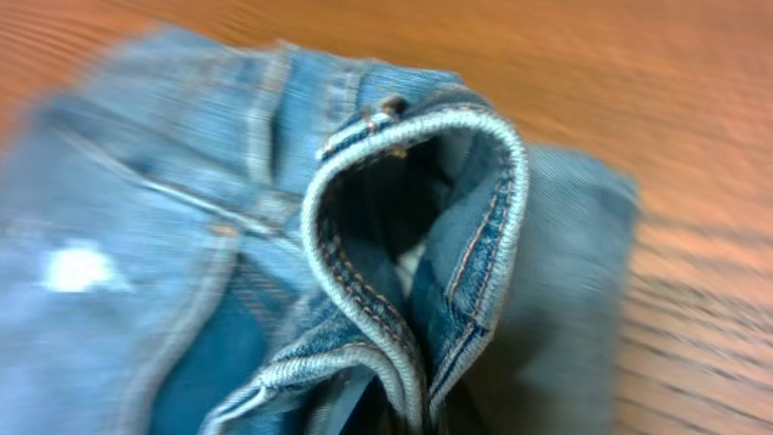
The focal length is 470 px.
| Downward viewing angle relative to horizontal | 59° |
